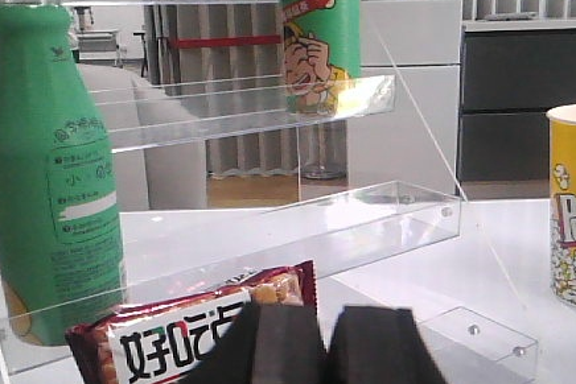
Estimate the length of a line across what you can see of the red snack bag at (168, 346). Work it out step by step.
Actual span: about 13.8 cm
Edges: (84, 383), (313, 283)
Span in the image = sqrt((313 - 84)^2 + (383 - 283)^2) = 250 px
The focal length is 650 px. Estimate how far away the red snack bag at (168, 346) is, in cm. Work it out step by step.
Depth = focal length * actual span / span in the image = 650 * 13.8 / 250 = 35.9 cm
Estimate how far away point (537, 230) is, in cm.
81.8
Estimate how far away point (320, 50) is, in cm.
50.5
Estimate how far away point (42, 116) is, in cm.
32.9
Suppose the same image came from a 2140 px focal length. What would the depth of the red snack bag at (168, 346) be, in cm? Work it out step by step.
Depth = focal length * actual span / span in the image = 2140 * 13.8 / 250 = 118.1 cm
